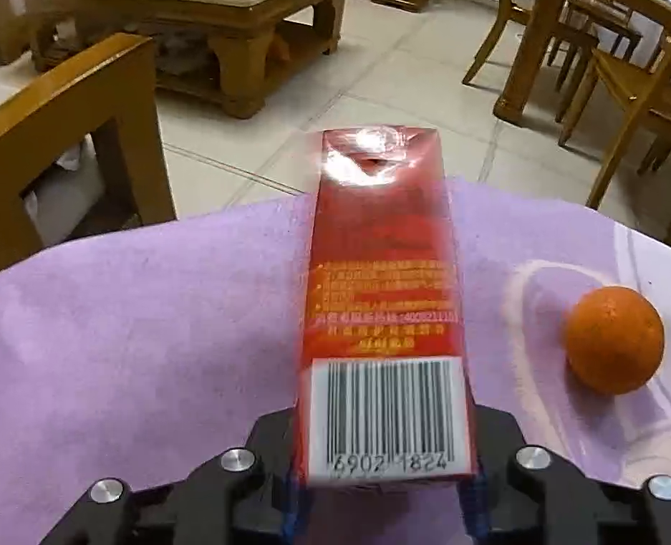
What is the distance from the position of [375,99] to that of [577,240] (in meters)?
1.653

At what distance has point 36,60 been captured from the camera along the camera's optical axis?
1.686 metres

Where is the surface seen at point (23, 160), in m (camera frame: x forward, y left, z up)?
(0.520, 0.467, 0.161)

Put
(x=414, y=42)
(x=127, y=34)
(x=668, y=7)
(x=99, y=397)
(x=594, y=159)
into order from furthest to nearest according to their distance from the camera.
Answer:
(x=414, y=42) > (x=594, y=159) > (x=668, y=7) > (x=127, y=34) > (x=99, y=397)

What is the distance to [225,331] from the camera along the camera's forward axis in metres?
0.138

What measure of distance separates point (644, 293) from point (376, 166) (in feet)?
0.458

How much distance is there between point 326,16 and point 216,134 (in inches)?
33.10

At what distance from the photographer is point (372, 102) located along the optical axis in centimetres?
165.4

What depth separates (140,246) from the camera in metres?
0.154

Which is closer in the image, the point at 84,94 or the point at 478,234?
the point at 478,234

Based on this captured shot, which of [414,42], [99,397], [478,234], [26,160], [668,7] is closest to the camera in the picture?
[99,397]

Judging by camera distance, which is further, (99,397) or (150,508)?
(99,397)

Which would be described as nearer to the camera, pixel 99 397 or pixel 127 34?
pixel 99 397

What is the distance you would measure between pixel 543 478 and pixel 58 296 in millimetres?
157

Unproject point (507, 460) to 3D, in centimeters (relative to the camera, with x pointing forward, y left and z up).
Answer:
(7.9, -3.4, -3.8)

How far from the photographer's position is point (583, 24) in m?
1.740

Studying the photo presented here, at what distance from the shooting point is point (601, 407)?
0.437 feet

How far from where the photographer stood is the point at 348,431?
79 millimetres

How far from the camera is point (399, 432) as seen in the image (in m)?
0.078

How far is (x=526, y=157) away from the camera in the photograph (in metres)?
1.549

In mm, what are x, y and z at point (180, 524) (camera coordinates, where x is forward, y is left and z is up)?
(63, 27, -42)

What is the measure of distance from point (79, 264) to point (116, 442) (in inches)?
2.73

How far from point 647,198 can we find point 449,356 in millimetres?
1949
